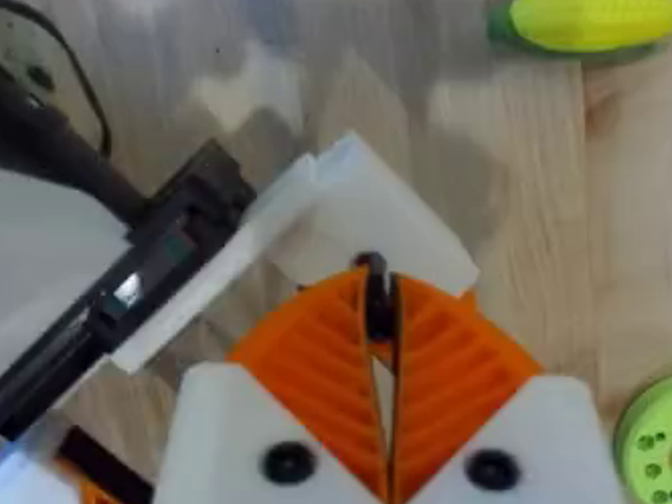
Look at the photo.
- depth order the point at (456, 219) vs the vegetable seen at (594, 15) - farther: the point at (456, 219)
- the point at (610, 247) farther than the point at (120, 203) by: 188 mm
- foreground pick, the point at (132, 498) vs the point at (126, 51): the point at (132, 498)
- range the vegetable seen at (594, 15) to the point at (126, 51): 219 mm
